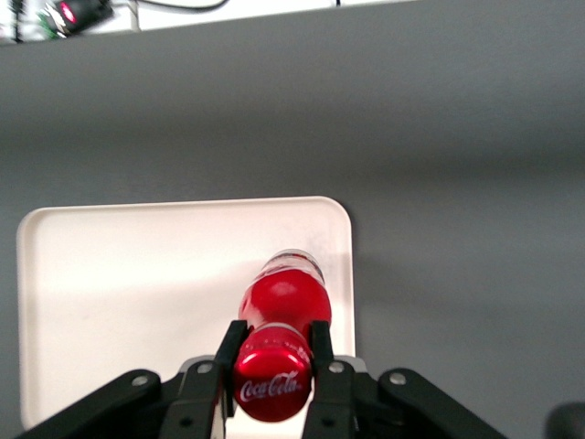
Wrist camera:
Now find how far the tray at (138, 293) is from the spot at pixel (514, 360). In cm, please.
41.5
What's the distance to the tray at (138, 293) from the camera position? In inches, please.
15.6
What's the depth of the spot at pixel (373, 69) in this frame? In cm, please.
38.2
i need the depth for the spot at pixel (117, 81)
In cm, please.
40.0
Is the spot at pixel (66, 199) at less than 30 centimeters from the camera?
no
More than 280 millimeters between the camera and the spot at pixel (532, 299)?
yes
